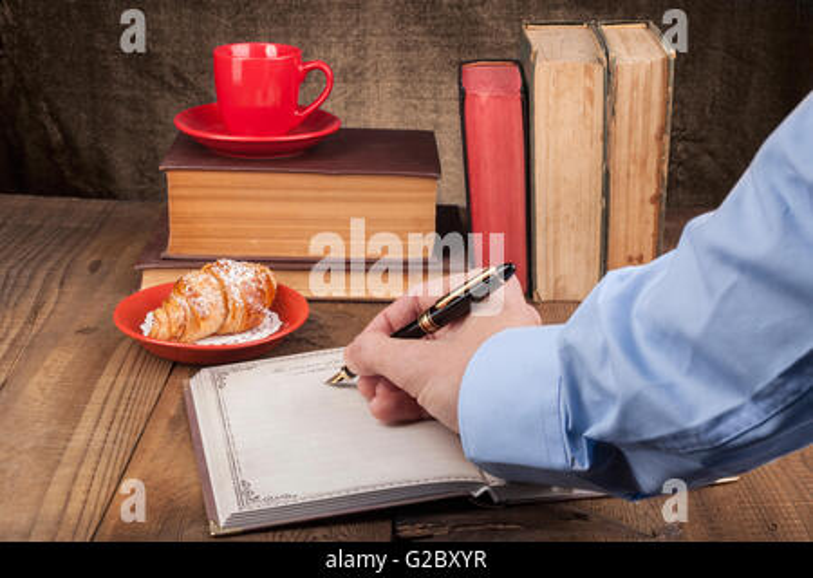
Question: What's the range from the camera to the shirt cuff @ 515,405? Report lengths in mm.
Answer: approximately 746 millimetres

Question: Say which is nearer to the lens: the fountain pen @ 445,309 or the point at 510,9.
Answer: the fountain pen @ 445,309

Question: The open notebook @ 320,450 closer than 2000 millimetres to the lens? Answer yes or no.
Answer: yes

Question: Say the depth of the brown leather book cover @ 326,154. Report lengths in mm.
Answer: approximately 1089 millimetres

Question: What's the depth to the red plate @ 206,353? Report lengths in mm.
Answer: approximately 927 millimetres

